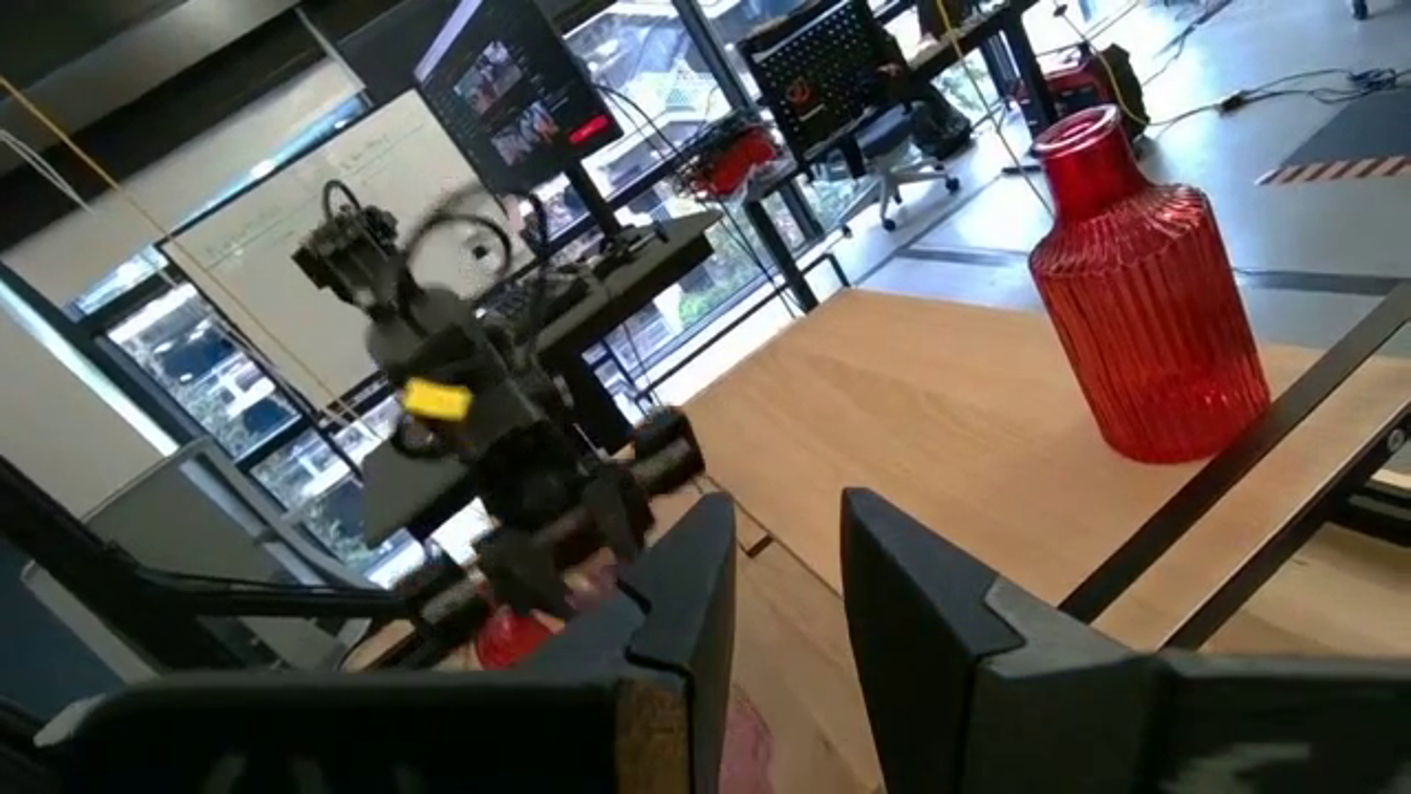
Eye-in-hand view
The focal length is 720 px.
Give me the depth of the red vase at <1129, 263>. (in mm) Roughly is fine. Answer: 232
Okay, and how long is the red vase at <1129, 263>, in mm? Roughly is fine. Answer: 131
